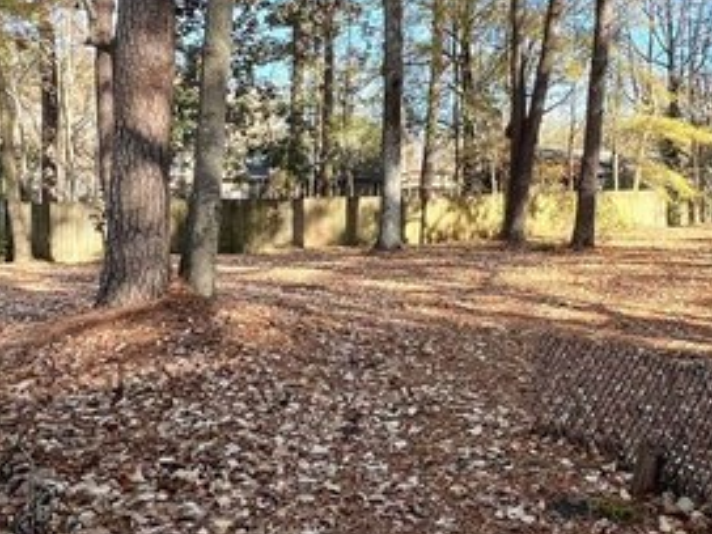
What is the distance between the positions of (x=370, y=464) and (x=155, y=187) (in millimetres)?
2912

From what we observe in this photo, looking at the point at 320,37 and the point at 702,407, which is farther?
the point at 320,37

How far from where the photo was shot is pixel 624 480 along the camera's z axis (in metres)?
3.52

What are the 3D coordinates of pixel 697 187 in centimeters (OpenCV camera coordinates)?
(1250, -296, 2698)

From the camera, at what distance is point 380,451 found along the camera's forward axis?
3.89 meters

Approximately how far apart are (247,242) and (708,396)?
40.6ft

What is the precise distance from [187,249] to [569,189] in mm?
18677

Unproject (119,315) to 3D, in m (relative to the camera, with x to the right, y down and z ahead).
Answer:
(-1.58, 0.29, 5.50)

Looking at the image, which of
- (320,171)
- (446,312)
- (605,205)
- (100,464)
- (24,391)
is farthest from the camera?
(605,205)

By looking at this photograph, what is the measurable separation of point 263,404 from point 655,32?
28.2 metres

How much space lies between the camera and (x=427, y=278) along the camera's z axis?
31.4ft

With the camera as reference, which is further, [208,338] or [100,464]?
[208,338]

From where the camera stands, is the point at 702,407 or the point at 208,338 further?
the point at 208,338

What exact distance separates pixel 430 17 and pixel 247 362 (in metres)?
18.5

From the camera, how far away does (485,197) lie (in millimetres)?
18144

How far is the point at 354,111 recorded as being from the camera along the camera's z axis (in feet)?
84.2

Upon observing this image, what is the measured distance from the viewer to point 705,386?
13.3 feet

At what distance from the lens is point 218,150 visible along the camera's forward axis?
6.09 m

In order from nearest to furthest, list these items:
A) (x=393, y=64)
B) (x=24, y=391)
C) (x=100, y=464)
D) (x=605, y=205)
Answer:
(x=100, y=464)
(x=24, y=391)
(x=393, y=64)
(x=605, y=205)

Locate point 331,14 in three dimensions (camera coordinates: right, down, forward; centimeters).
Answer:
(-51, -578, 1712)

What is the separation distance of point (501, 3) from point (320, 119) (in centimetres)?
668

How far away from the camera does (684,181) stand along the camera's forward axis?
24.0m

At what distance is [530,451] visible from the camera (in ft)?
12.7
